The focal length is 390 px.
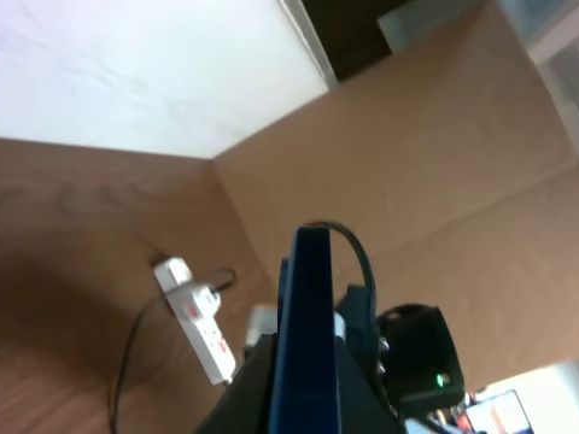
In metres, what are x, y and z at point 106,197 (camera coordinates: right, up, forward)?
(-0.275, 0.030, 0.602)

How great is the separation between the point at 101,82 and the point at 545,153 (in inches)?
33.57

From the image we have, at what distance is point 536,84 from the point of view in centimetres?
80.8

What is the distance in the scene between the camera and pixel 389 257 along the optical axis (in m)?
0.95

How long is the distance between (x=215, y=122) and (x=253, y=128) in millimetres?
193

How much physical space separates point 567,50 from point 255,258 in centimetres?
323.2

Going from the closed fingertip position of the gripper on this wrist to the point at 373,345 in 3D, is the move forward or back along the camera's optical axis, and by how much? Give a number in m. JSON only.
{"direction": "forward", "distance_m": 0.161}

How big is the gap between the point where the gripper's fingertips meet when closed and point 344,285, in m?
0.92

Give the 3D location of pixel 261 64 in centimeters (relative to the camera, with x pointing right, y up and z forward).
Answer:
(-4.4, 24.1, 61.9)

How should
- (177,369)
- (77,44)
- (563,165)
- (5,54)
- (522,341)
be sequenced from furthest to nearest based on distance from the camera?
1. (522,341)
2. (563,165)
3. (177,369)
4. (77,44)
5. (5,54)

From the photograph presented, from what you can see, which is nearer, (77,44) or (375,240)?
(77,44)

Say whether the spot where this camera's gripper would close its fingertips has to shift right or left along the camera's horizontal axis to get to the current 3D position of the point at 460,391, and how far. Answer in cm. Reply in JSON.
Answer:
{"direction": "right", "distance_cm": 10.6}

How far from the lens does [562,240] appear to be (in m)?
0.83

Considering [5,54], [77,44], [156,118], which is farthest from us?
[156,118]

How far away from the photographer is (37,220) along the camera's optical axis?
470 mm

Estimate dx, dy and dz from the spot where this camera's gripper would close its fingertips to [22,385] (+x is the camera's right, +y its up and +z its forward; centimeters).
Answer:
(-24.9, -12.1, 27.3)

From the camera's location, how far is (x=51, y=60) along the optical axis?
384 mm

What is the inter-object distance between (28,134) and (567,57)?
11.897 feet

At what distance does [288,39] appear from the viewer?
0.57 metres

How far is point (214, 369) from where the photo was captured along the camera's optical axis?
0.61m

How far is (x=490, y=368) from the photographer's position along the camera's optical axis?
911mm

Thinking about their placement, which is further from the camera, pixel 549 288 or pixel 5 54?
pixel 549 288

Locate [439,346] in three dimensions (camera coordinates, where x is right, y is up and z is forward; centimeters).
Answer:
(9.7, -8.4, 24.8)

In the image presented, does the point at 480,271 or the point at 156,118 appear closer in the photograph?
the point at 156,118

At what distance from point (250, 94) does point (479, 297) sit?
0.69 meters

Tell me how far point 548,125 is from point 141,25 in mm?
817

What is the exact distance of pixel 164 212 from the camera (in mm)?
731
